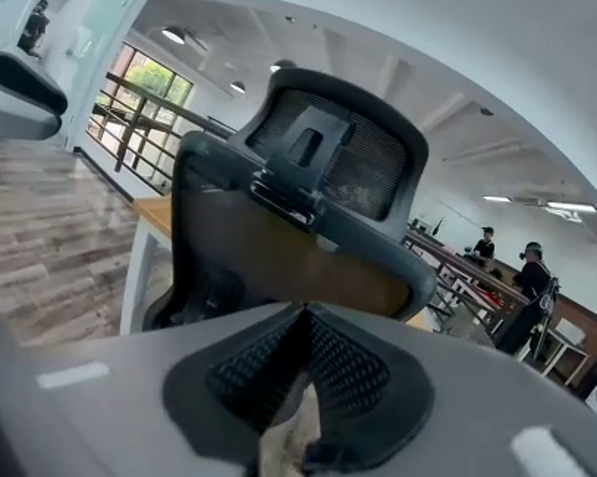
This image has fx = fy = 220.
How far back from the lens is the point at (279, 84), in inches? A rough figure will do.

12

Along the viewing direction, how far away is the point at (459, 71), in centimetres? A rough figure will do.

104

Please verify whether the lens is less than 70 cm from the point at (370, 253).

Yes

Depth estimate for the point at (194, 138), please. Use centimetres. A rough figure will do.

33

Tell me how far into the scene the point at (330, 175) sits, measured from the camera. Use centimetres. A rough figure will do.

30

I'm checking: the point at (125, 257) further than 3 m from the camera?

No

